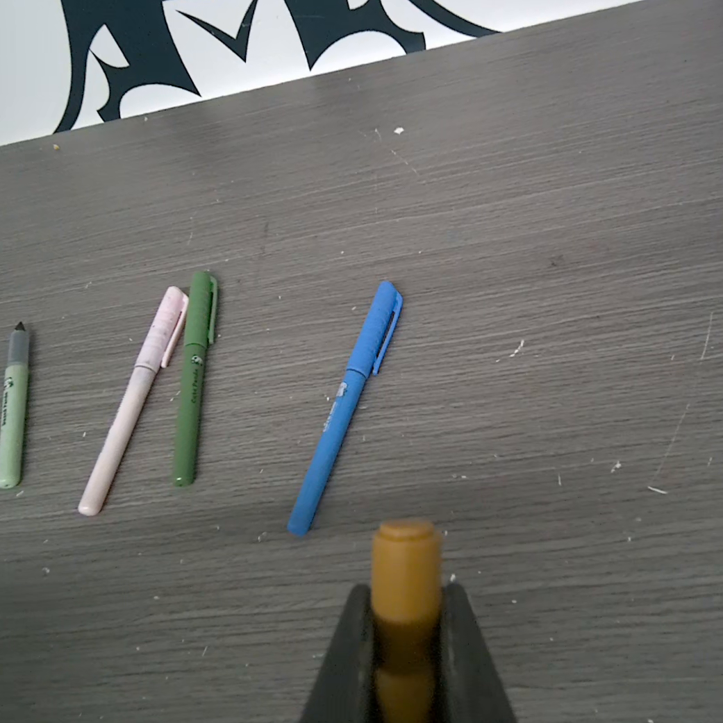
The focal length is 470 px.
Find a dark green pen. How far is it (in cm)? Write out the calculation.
Position in the image: (202, 305)
Endpoints: (185, 485), (204, 272)
Apparent size = sqrt((204 - 185)^2 + (485 - 272)^2) = 214 px
True size: about 13.5 cm
Distance = focal length * true size / apparent size = 470 * 13.5 / 214 = 29.6 cm
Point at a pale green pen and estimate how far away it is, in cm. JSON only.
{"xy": [17, 363], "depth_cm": 31.2}
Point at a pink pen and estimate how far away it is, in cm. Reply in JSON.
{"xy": [165, 331], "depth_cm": 30.0}
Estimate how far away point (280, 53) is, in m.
0.472
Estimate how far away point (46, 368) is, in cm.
31.8
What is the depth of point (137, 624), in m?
0.219
